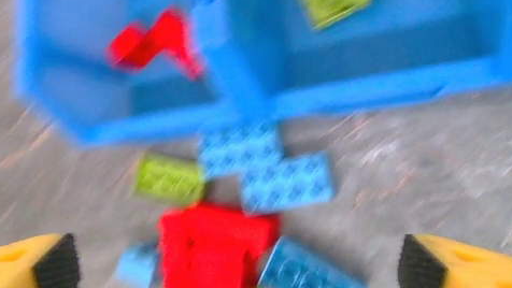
Operator: How far left or right of the fingertips is the yellow-green plastic brick at (171, 180)?
Robot: For the yellow-green plastic brick at (171, 180): 0.054m to the left.
Operator: After going 0.11m forward, am I still short of the yellow-green plastic brick at (171, 180)? True or false?
Robot: True.
